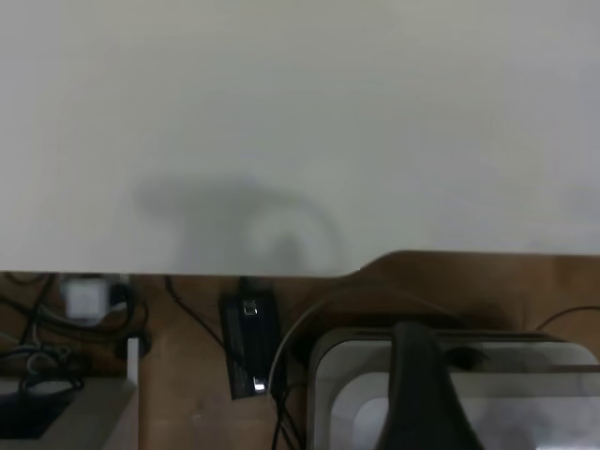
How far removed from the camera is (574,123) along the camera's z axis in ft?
1.60

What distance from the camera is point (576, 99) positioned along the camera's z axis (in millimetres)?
485

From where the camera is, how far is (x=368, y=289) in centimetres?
127.1

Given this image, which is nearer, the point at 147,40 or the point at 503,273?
the point at 147,40

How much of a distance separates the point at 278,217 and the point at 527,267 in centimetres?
99.1

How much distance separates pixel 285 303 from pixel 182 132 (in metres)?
0.83

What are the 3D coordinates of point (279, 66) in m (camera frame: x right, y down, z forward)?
(-0.021, -0.133, 0.462)

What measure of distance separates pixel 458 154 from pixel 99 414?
81.4 cm

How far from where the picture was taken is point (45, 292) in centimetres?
116.5

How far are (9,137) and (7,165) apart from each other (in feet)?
0.07

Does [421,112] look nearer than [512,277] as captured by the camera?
Yes

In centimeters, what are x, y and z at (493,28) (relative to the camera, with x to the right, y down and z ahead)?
(15.3, -16.7, 47.5)

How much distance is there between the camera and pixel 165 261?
46.5 cm

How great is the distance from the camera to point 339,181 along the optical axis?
1.550ft

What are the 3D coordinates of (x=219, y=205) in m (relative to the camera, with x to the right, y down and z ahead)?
(-0.070, -0.021, 0.465)

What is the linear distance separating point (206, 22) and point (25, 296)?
91.0 centimetres

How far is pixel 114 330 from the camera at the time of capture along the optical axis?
119.2 cm

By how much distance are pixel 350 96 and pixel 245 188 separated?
0.11 m

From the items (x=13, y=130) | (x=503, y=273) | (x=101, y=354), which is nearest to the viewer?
(x=13, y=130)

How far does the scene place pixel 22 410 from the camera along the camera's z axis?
107.4 centimetres

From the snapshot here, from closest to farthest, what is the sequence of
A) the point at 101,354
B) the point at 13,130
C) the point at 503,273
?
the point at 13,130
the point at 101,354
the point at 503,273

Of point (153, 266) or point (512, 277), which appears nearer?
point (153, 266)

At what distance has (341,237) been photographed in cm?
47.6
